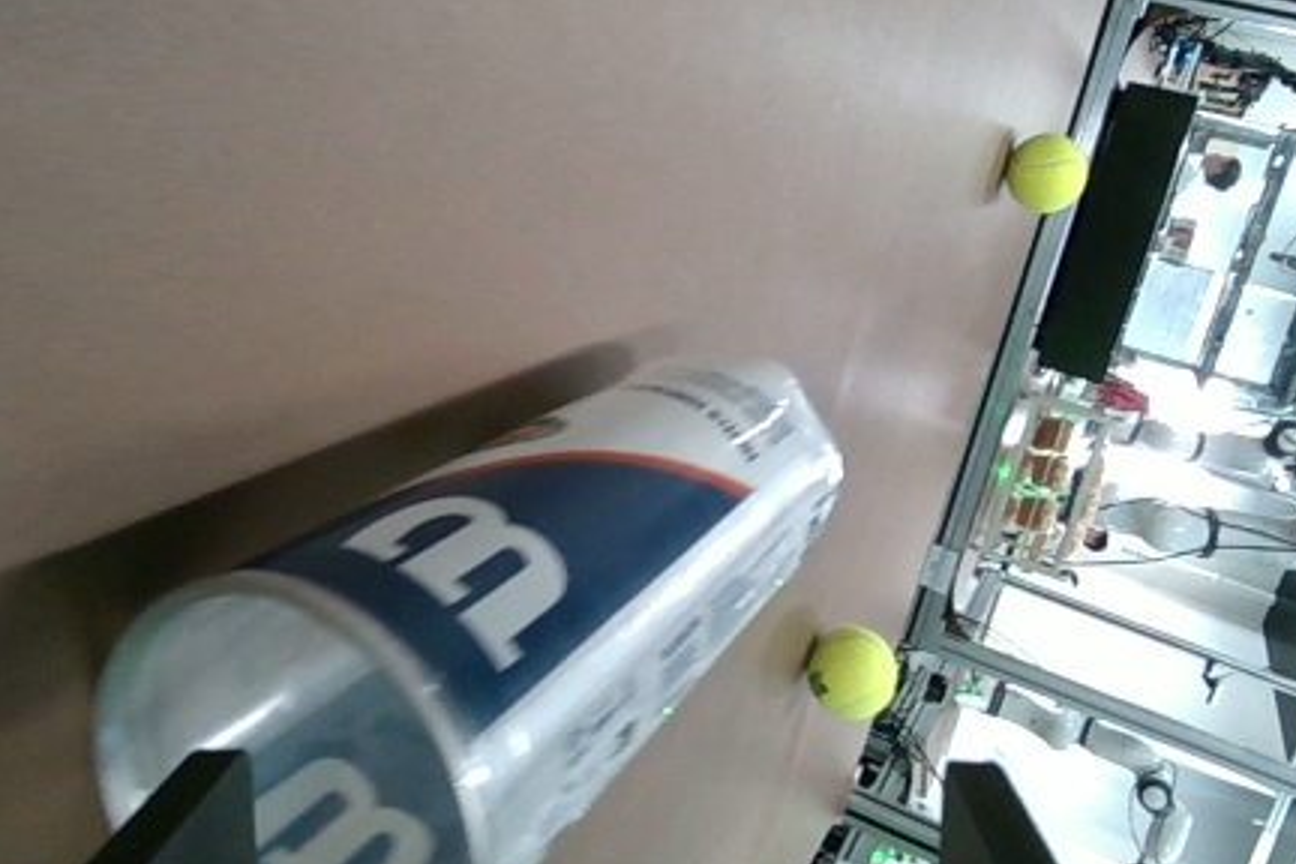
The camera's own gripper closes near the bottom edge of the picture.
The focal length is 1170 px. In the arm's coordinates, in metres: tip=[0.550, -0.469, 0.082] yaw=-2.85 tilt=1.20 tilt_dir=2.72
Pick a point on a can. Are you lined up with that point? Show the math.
Can: at (529, 625)
Where the gripper would land, going straight down: (441, 748)
Gap right in the picture ~ 0.026 m
Gap up in the picture ~ -0.001 m
Picture right, in the arm's axes = (cos(yaw), sin(yaw)) = (cos(-2.85), sin(-2.85)) = (-0.958, -0.287)
Picture up, in the arm's axes = (-sin(yaw), cos(yaw)) = (0.287, -0.958)
Move = gap right * picture right + gap up * picture up = 0.026 * (-0.958, -0.287) + (-0.001) * (0.287, -0.958) = (-0.025, -0.007) m
New position = tip + move = (0.550, -0.469) + (-0.025, -0.007) = (0.525, -0.476) m
Distance to move = sqrt((-0.025)**2 + (-0.007)**2) = 0.026 m
Lined up (within 0.02 m)? 0.026 >= 0.02, so no
